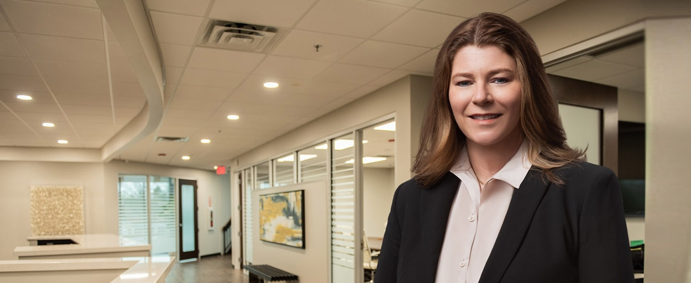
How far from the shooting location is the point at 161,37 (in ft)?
12.7

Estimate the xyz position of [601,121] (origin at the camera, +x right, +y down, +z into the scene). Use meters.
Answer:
(0.88, -0.07, 1.85)

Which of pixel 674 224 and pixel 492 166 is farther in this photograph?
pixel 674 224

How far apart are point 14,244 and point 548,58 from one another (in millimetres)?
12012

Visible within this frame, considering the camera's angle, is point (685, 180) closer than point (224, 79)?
Yes

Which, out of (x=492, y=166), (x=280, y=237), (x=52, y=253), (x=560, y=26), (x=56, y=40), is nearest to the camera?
(x=492, y=166)

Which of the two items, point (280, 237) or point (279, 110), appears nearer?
point (279, 110)

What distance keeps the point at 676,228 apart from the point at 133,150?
11251mm

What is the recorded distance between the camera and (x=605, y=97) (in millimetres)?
1514

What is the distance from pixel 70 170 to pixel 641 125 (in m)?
13.0

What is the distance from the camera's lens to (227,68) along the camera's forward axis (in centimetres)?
476

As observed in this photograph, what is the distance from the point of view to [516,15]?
3.46 metres

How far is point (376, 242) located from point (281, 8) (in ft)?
22.7

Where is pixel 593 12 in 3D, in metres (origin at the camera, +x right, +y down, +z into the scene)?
(1.37, -0.71, 2.98)

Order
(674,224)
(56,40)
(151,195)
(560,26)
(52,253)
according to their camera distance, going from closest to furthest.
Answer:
(674,224) → (560,26) → (56,40) → (52,253) → (151,195)

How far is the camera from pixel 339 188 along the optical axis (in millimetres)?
6754

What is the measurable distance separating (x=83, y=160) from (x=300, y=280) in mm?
6522

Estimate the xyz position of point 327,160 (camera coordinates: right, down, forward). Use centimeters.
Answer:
(-24, 25, 709)

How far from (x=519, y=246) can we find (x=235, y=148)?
10416mm

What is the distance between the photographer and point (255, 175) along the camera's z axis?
36.7 feet

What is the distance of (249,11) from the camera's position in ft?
11.2

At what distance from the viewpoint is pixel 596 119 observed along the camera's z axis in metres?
2.01

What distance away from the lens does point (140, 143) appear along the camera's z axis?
10055 millimetres
